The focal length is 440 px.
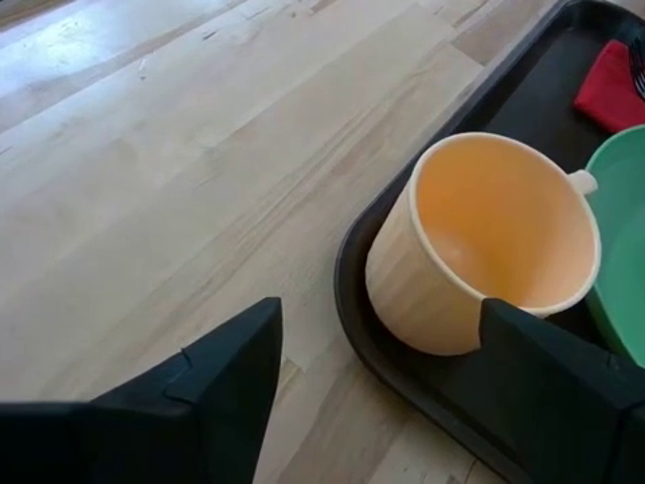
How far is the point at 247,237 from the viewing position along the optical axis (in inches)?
10.10

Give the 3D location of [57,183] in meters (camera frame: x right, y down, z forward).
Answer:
(-0.149, -0.033, 0.253)

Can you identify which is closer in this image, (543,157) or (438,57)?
(543,157)

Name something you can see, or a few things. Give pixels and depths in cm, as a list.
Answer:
- cup (493, 249): 23.1 cm

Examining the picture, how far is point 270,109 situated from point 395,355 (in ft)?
0.61

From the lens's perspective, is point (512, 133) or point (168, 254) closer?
point (168, 254)

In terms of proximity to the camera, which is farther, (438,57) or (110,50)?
(438,57)

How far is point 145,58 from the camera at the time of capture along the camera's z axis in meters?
0.31

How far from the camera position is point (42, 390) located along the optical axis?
0.670 ft

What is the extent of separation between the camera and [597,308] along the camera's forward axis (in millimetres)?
228

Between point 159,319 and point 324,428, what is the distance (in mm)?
100

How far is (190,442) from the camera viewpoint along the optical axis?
0.195ft

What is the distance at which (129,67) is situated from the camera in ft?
0.99

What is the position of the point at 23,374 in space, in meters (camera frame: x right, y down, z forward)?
(-0.137, 0.061, 0.206)

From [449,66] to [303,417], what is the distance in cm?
29.8

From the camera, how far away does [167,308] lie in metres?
0.23

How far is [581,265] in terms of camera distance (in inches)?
6.94

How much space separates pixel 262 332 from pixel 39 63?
0.29 m
